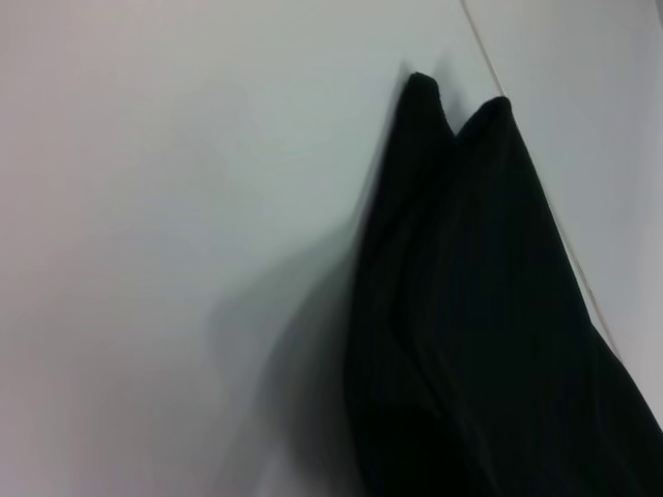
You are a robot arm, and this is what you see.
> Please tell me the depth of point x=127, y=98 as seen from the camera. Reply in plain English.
I'd say 14.4 cm.
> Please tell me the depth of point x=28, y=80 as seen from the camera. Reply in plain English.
I'd say 12.6 cm.
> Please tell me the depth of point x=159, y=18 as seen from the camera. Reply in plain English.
I'd say 15.3 cm.
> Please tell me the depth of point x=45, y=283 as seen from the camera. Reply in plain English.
I'd say 12.5 cm.
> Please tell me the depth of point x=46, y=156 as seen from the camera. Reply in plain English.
I'd say 12.7 cm.
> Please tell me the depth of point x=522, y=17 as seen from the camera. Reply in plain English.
I'd say 36.6 cm.
